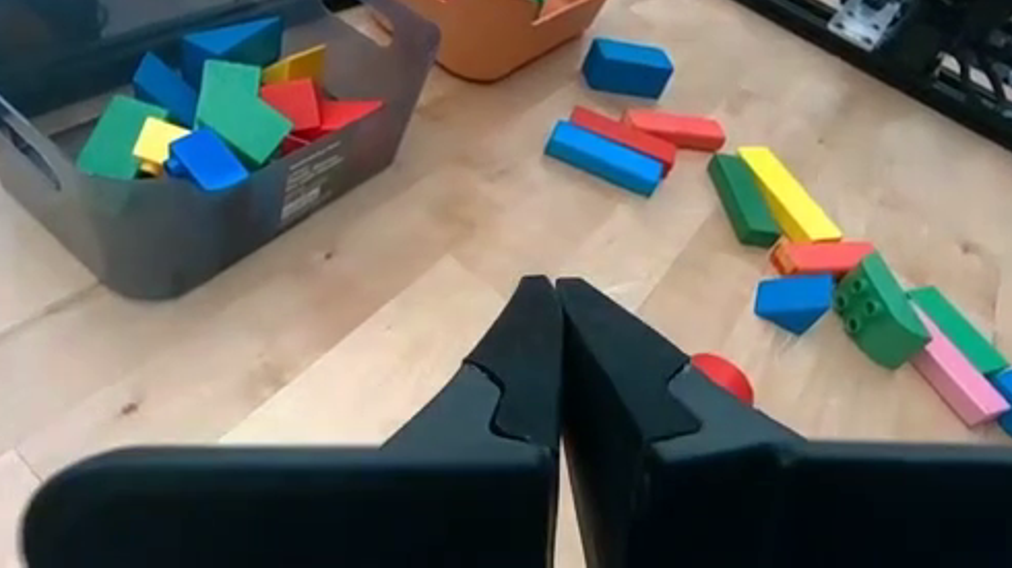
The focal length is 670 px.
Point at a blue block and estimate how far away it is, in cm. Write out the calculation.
Pixel: (575, 145)
Endpoints: (552, 136), (658, 182)
Span in the image = √((658 - 552)² + (182 - 136)²) = 116 px
Real span ≈ 7.4 cm
Distance from the camera = focal length · real span / span in the image = 670 · 7.4 / 116 = 42.7 cm
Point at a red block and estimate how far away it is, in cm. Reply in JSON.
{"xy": [694, 133], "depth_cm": 47.7}
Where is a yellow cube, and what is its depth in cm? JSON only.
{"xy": [157, 133], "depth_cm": 31.2}
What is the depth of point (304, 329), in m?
0.305
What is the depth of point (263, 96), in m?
0.359
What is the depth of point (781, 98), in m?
0.588
